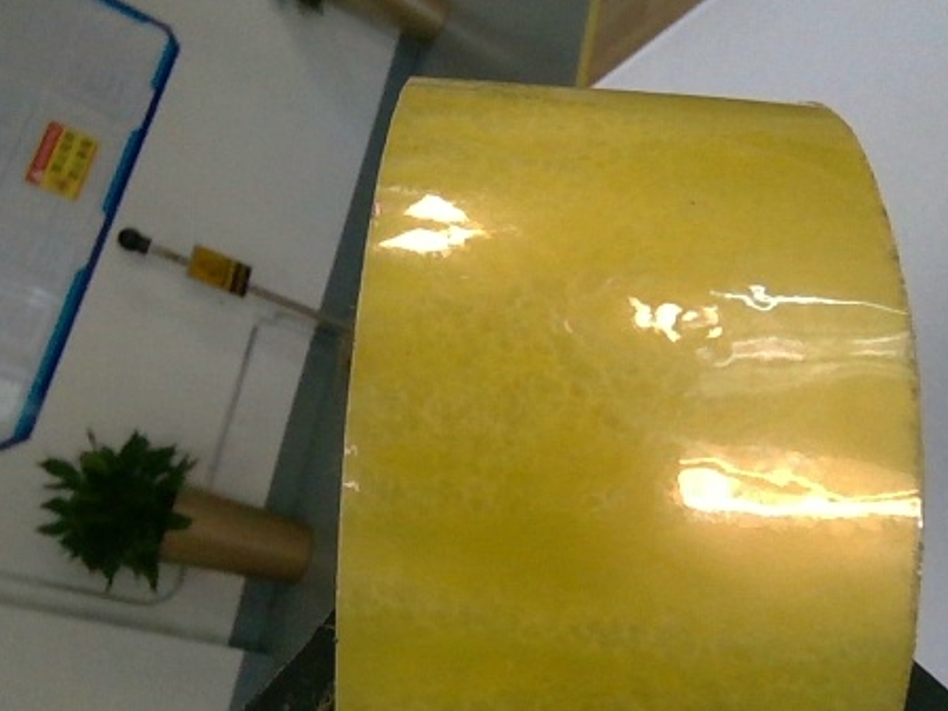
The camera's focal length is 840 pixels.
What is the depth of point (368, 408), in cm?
6.8
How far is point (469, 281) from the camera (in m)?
0.071
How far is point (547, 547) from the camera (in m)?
0.068
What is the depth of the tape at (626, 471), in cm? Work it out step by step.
Actual size: about 4.7 cm
Opposite edges: (342, 493), (920, 522)
Size in pixels = sqrt((920 - 342)^2 + (522 - 493)^2) = 579 px
Depth = focal length * actual size / size in pixels = 840 * 4.7 / 579 = 6.8 cm
